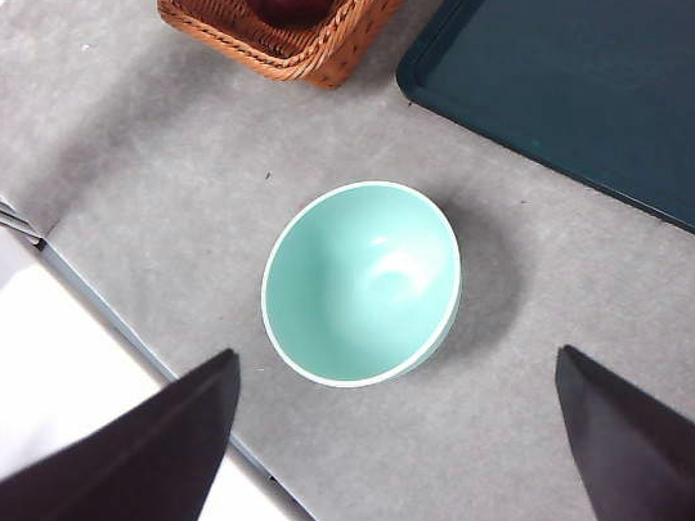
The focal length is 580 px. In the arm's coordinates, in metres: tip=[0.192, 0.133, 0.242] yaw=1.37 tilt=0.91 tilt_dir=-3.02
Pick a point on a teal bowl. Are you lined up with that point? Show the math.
Teal bowl: at (363, 282)
Where the gripper would land if lowered straight down: (550, 465)
Gap right in the image ≈ -0.106 m
Gap up in the image ≈ 0.112 m
Image right, in the arm's axes = (cos(yaw), sin(yaw)) = (cos(1.37), sin(1.37)) = (0.199, 0.980)
Image up, in the arm's axes = (-sin(yaw), cos(yaw)) = (-0.980, 0.199)
Move = gap right × image right + gap up × image up = -0.106 × (0.199, 0.980) + 0.112 × (-0.980, 0.199) = (-0.131, -0.082) m
Goal = tip + move = (0.192, 0.133) + (-0.131, -0.082) = (0.061, 0.051) m
Distance to move = √((-0.131)² + (-0.082)²) = 0.155 m
Lined up (within 0.02 m)? 0.155 ≥ 0.02, so no
